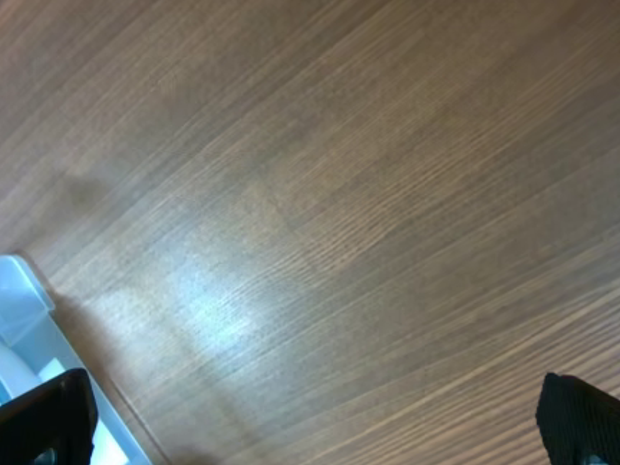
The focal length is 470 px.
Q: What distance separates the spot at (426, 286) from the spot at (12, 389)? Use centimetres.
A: Approximately 33.8 centimetres
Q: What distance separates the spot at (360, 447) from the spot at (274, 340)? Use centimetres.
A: Approximately 11.1 centimetres
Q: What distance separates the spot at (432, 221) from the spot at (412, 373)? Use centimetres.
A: Approximately 12.0 centimetres
